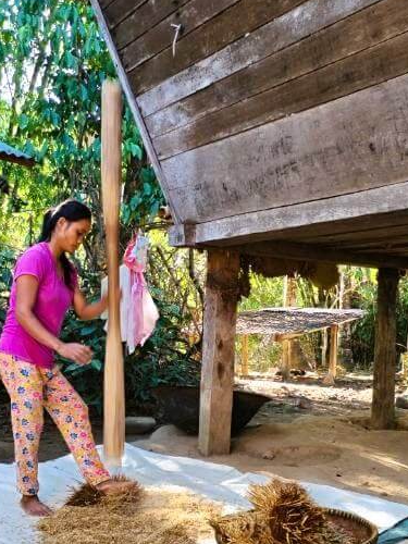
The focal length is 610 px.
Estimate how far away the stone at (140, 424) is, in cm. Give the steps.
Endpoints: (125, 426), (156, 426)
True size ≈ 29.1 cm
Apparent size = 156 − 125 = 31 px
Depth = focal length × true size / apparent size = 610 × 29.1 / 31 = 572.6 cm
